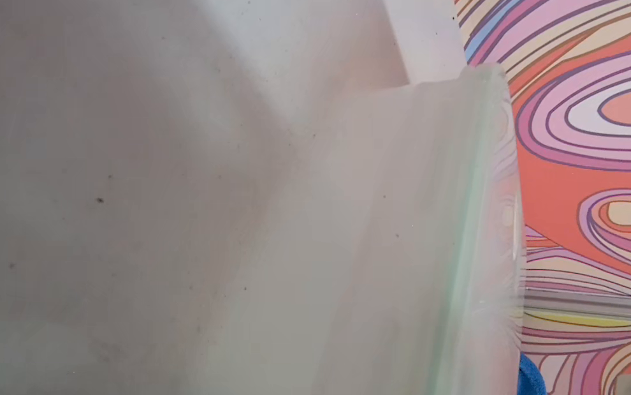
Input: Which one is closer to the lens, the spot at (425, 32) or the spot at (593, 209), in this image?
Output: the spot at (425, 32)
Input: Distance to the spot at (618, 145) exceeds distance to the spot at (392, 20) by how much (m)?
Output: 0.223 m
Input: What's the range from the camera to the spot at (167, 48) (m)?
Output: 0.121 m
